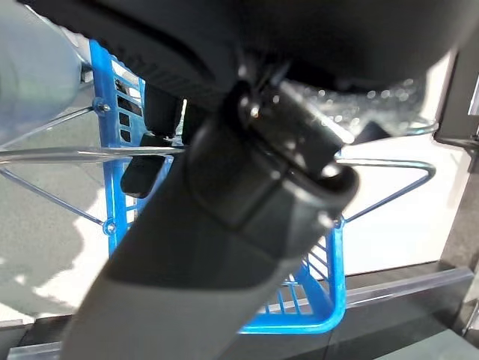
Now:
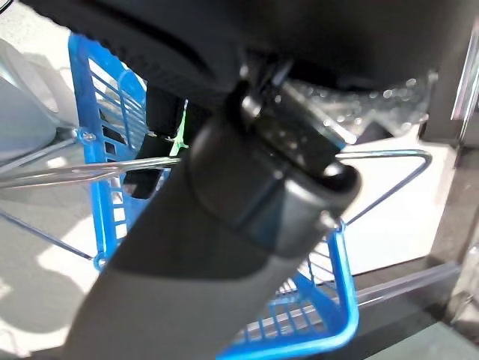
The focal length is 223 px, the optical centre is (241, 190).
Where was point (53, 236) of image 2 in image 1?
[66, 202]
